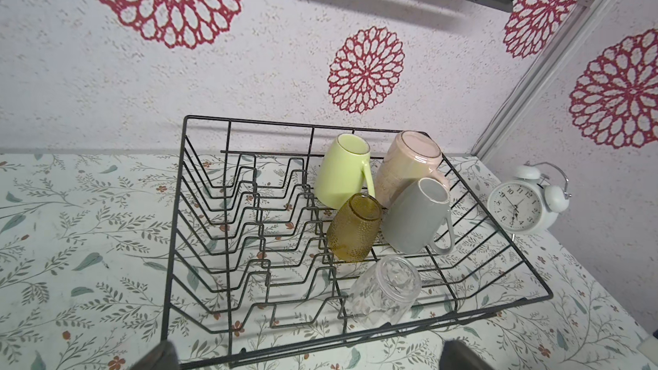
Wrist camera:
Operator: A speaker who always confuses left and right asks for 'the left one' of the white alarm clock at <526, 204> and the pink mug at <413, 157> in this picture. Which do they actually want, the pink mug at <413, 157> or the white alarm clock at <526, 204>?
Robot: The white alarm clock.
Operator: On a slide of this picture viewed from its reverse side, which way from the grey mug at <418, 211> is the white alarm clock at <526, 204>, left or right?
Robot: Left.
